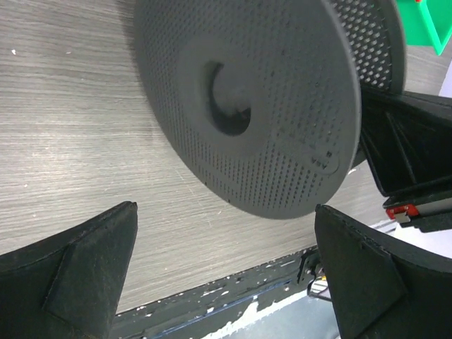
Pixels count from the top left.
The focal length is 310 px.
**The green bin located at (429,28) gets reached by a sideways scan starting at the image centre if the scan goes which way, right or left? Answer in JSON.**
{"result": "right"}

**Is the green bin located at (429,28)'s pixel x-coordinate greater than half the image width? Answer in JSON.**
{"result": "yes"}

